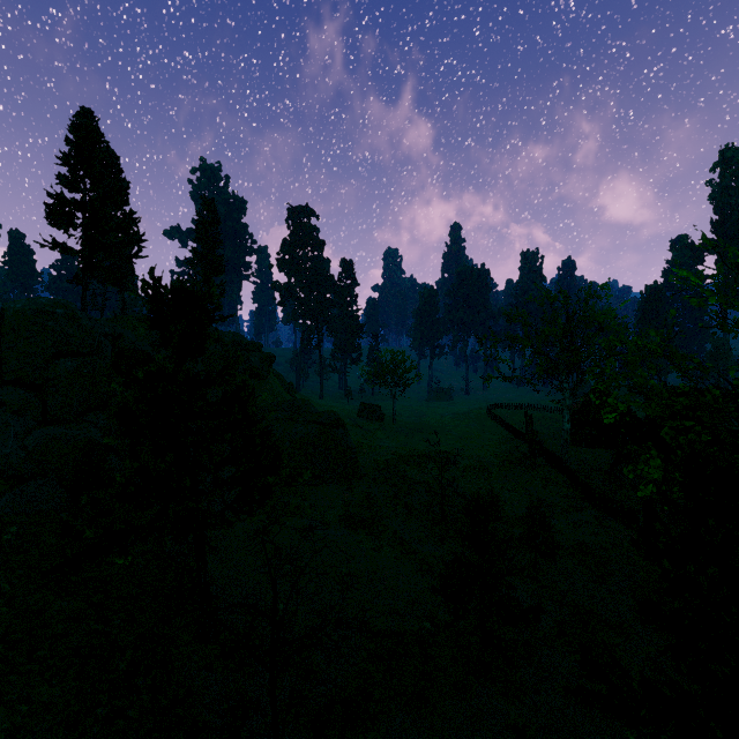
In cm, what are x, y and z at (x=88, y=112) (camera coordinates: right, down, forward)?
(-2156, -1970, 2833)

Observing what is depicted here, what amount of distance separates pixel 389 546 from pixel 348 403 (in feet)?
188

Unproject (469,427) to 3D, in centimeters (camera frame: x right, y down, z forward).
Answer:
(1435, 838, 5309)

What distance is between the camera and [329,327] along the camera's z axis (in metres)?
78.4

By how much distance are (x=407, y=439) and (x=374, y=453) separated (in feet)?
24.5

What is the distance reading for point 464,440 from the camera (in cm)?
4447

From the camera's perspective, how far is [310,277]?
76.9m

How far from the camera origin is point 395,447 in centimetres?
3975

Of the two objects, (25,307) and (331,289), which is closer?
(25,307)

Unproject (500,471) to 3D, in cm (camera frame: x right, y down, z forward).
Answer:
(1183, 922, 3334)

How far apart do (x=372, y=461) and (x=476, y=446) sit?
1391 centimetres

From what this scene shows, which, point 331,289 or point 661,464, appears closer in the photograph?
point 661,464

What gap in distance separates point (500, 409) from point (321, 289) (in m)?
43.5

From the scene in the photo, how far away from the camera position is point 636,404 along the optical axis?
346 inches

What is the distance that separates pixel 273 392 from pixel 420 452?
1793cm

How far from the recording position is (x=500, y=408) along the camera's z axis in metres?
68.6

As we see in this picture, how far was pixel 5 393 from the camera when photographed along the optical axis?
1912 cm

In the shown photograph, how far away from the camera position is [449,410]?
242 ft

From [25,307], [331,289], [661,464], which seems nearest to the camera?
[661,464]

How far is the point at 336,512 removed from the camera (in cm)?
2311

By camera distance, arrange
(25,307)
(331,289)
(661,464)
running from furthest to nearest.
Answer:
1. (331,289)
2. (25,307)
3. (661,464)

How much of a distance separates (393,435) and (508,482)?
51.1ft

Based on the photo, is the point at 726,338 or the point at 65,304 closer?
the point at 65,304
